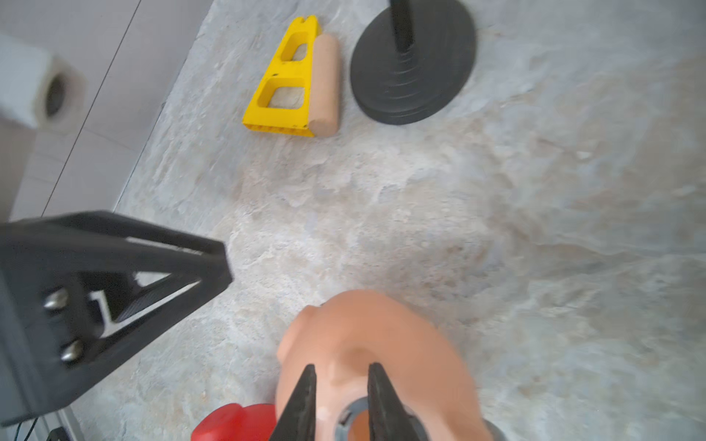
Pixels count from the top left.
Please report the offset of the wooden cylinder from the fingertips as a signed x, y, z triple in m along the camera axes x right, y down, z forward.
-0.017, -0.176, 0.151

